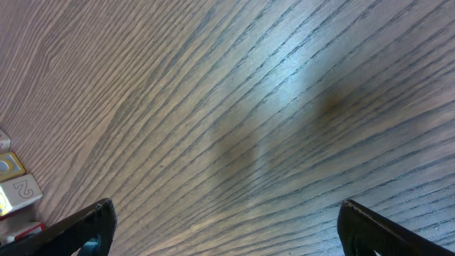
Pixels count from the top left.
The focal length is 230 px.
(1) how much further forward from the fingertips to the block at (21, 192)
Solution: 4.9 in
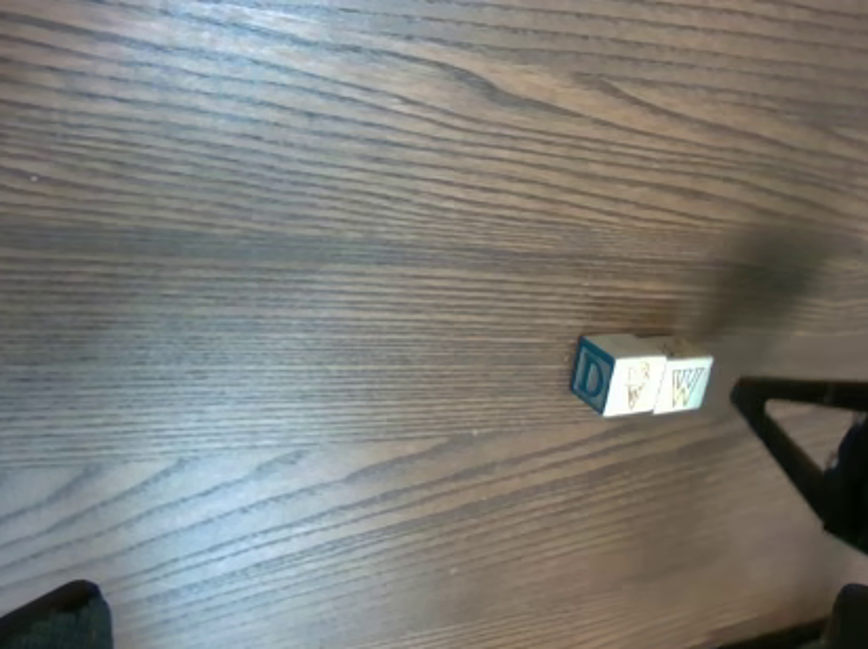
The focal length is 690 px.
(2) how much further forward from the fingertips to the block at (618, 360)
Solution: 8.2 in
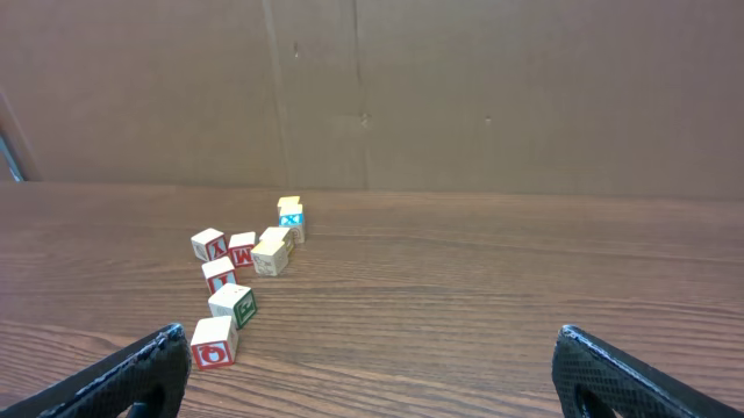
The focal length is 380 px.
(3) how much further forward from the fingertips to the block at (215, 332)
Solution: 6.9 in
